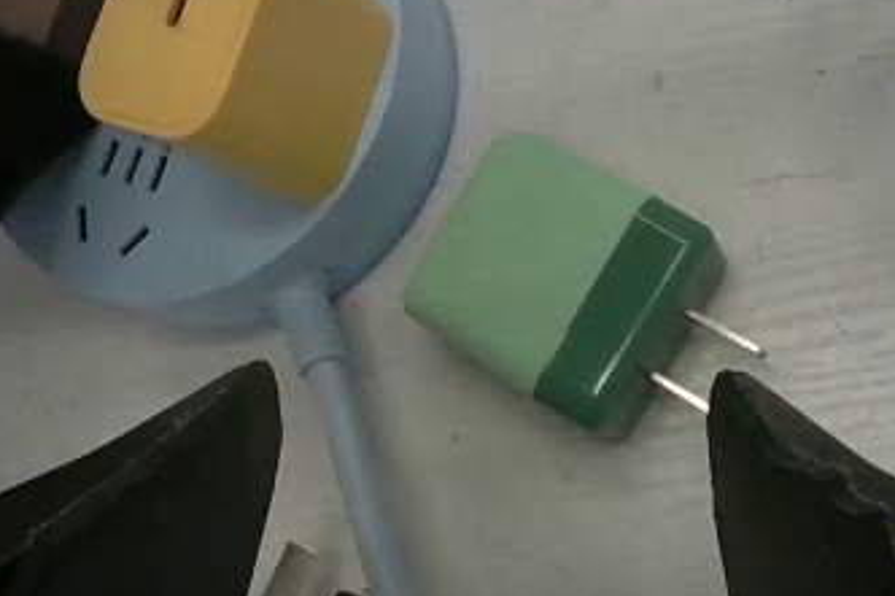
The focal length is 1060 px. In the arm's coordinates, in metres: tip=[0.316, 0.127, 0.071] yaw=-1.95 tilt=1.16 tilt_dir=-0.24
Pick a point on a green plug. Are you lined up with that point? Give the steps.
Green plug: at (562, 276)
Spot straight below the gripper: (557, 425)
Gap right in the picture ~ 0.002 m
Gap up in the picture ~ 0.025 m
Picture right, in the arm's axes = (cos(yaw), sin(yaw)) = (cos(-1.95), sin(-1.95)) = (-0.370, -0.929)
Picture up, in the arm's axes = (-sin(yaw), cos(yaw)) = (0.929, -0.370)
Move = gap right * picture right + gap up * picture up = 0.002 * (-0.370, -0.929) + 0.025 * (0.929, -0.370) = (0.022, -0.011) m
New position = tip + move = (0.316, 0.127) + (0.022, -0.011) = (0.338, 0.116) m
Length of the move = sqrt(0.022**2 + (-0.011)**2) = 0.025 m
Lined up (within 0.02 m)? 0.025 >= 0.02, so no
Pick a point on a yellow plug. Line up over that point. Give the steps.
Yellow plug: at (238, 41)
Spot straight below the gripper: (557, 425)
Gap right in the picture ~ -0.035 m
Gap up in the picture ~ 0.053 m
Picture right, in the arm's axes = (cos(yaw), sin(yaw)) = (cos(-1.95), sin(-1.95)) = (-0.370, -0.929)
Picture up, in the arm's axes = (-sin(yaw), cos(yaw)) = (0.929, -0.370)
Move = gap right * picture right + gap up * picture up = -0.035 * (-0.370, -0.929) + 0.053 * (0.929, -0.370) = (0.062, 0.013) m
New position = tip + move = (0.316, 0.127) + (0.062, 0.013) = (0.378, 0.140) m
Length of the move = sqrt(0.062**2 + 0.013**2) = 0.063 m
Lined up before the move (within 0.02 m)? 0.063 >= 0.02, so no
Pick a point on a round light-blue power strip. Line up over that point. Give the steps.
Round light-blue power strip: at (160, 235)
Spot straight below the gripper: (557, 425)
Gap right in the picture ~ -0.077 m
Gap up in the picture ~ 0.037 m
Picture right, in the arm's axes = (cos(yaw), sin(yaw)) = (cos(-1.95), sin(-1.95)) = (-0.370, -0.929)
Picture up, in the arm's axes = (-sin(yaw), cos(yaw)) = (0.929, -0.370)
Move = gap right * picture right + gap up * picture up = -0.077 * (-0.370, -0.929) + 0.037 * (0.929, -0.370) = (0.063, 0.058) m
New position = tip + move = (0.316, 0.127) + (0.063, 0.058) = (0.379, 0.185) m
Length of the move = sqrt(0.063**2 + 0.058**2) = 0.086 m
Lined up before the move (within 0.02 m)? 0.086 >= 0.02, so no
